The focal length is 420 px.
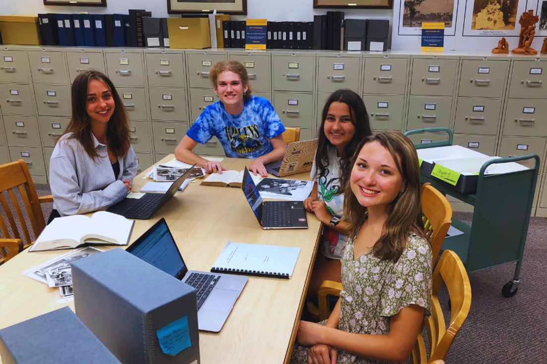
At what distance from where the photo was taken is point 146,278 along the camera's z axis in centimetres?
77

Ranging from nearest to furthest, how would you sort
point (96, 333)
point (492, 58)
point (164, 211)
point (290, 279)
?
point (96, 333) → point (290, 279) → point (164, 211) → point (492, 58)

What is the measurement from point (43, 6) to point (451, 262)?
4.78 metres

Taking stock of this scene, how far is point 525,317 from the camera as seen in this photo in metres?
2.32

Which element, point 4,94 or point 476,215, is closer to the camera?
point 476,215

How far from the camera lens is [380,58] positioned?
3.51 metres

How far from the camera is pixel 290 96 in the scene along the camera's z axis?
3770mm

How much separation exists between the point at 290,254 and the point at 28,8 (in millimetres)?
4463

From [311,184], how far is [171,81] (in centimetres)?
230

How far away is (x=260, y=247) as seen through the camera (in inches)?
59.2

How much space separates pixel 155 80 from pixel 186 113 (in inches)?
16.3

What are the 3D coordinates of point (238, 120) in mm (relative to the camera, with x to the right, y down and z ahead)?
(-217, -381, 2615)

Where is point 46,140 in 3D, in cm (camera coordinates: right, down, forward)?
(-230, -42, 425)

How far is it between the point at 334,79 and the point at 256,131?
4.31ft

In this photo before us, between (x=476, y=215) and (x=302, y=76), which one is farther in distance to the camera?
(x=302, y=76)

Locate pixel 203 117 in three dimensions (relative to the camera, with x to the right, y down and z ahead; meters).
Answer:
(-0.44, -0.40, 2.61)

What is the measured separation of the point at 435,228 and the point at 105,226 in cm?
124

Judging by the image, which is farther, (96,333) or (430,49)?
(430,49)

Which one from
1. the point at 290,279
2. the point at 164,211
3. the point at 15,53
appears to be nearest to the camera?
the point at 290,279

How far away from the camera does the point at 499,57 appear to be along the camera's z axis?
3.36 metres

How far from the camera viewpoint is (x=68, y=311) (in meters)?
0.71

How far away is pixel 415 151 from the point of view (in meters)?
1.19

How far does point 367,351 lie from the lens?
1148 mm
